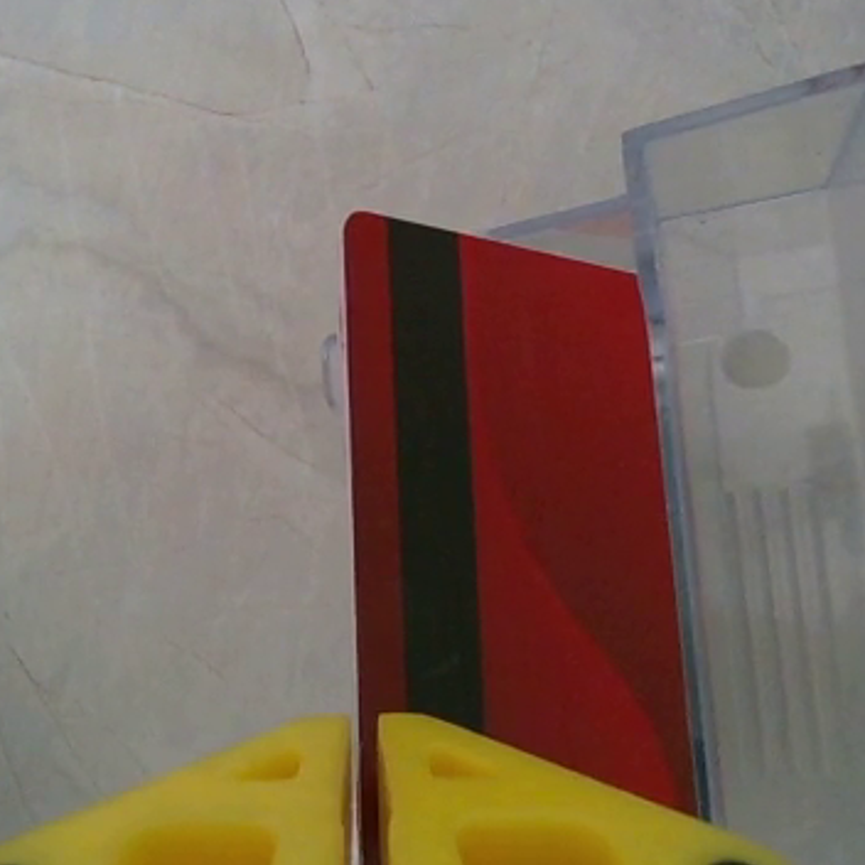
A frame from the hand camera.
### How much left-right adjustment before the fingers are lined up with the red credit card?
Right 1.8 cm.

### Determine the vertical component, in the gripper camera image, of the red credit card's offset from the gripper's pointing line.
Up 0.4 cm.

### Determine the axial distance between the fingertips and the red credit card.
Around 2.4 cm.

